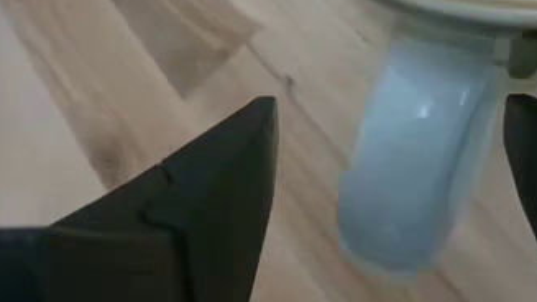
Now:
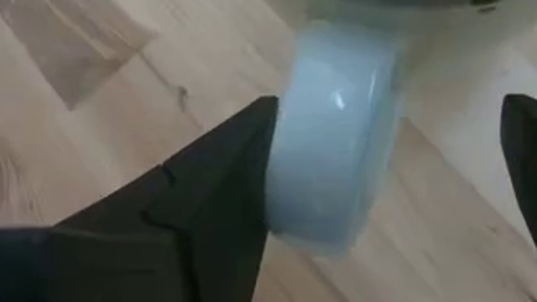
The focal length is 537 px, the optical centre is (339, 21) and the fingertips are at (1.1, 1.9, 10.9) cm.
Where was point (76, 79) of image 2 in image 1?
[188, 69]
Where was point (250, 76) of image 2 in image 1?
[356, 64]
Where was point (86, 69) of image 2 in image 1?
[196, 60]
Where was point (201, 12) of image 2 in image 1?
[305, 2]
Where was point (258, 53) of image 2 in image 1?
[363, 41]
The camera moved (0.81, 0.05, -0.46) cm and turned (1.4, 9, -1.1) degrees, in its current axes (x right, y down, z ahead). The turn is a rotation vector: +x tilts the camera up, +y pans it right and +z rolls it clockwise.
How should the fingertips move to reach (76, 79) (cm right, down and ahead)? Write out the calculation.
Same point in image 1: (188, 69)
Lens distortion: small, but the parallax is too slight for a reliable depth
Depth by eye ≈ 19.8 cm
Right of the camera = (x - centre x) · depth / focal length = (76 - 339) · 19.8 / 537 = -9.7 cm
Down from the camera = (y - centre y) · depth / focal length = (79 - 21) · 19.8 / 537 = 2.1 cm
From the fingertips = (right, down, depth) - fingertips = (-9.7, 2.1, 19.8) - (1.1, 1.9, 10.9) = (-10.8, 0.2, 8.9) cm
Between the fingers? no
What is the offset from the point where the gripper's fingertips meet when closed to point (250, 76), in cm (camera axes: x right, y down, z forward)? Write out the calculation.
Same point in image 1: (356, 64)
Lens distortion: small
Without the rotation = (356, 64) rotated by (-1.4, -9, 1.1) degrees = (270, 77)
Shift in x = 270 - 250 = 20 px
Pixels from centre = 270 - 339 = -69 px
Depth = (focal length · move right - pixels from centre · move ahead) / shift = (537 · 0.81 - (-69) · (-0.46)) / 20 = (434.97 - 31.74) / 20 = 403.23 / 20 = 20.2 cm
Right of the camera = (x - centre x) · depth / focal length = (250 - 339) · 20.2 / 537 = -3.3 cm
Down from the camera = (y - centre y) · depth / focal length = (76 - 21) · 20.2 / 537 = 2.1 cm
From the fingertips = (right, down, depth) - fingertips = (-3.3, 2.1, 20.2) - (1.1, 1.9, 10.9) = (-4.4, 0.2, 9.3) cm
Between the fingers? no
